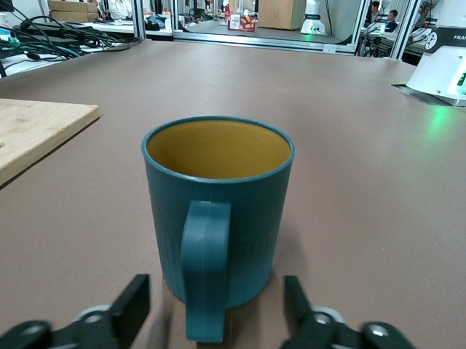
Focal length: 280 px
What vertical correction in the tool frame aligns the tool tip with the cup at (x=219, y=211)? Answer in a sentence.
Shift 2.0 inches up to line up.
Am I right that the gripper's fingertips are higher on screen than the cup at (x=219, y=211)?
No.
